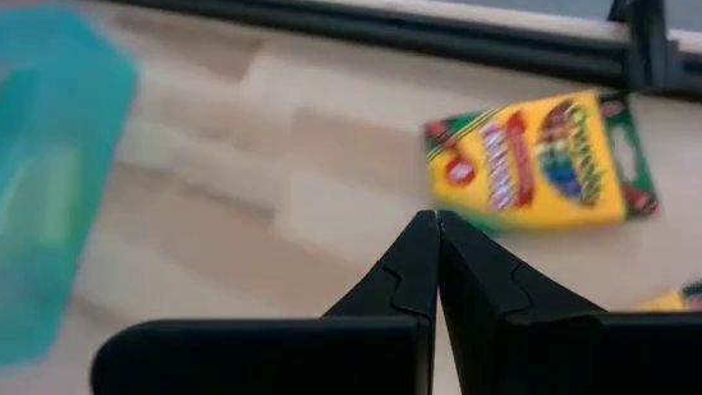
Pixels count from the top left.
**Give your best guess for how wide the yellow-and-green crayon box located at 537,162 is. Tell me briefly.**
The yellow-and-green crayon box located at 537,162: about 2.8 inches.

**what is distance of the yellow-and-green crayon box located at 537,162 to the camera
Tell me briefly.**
Estimated at 8.9 inches.

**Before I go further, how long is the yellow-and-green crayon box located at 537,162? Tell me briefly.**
Looks like 4.5 inches.

